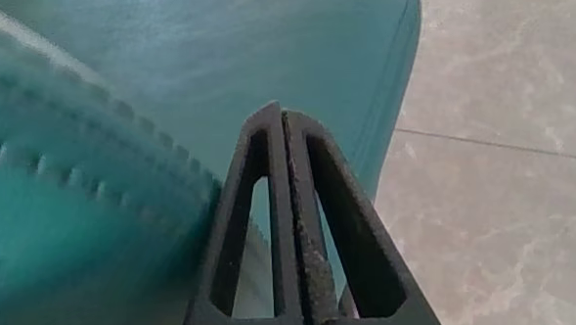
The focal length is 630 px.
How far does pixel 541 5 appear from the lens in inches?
58.68

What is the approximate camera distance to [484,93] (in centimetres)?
127.6

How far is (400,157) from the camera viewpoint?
1147mm

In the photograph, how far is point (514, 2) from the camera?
58.98 inches

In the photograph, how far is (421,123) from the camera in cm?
121.2

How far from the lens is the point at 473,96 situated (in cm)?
126.7

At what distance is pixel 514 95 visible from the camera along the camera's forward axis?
1271mm

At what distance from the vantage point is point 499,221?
1.05 m

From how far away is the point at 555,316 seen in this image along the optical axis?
0.93 m
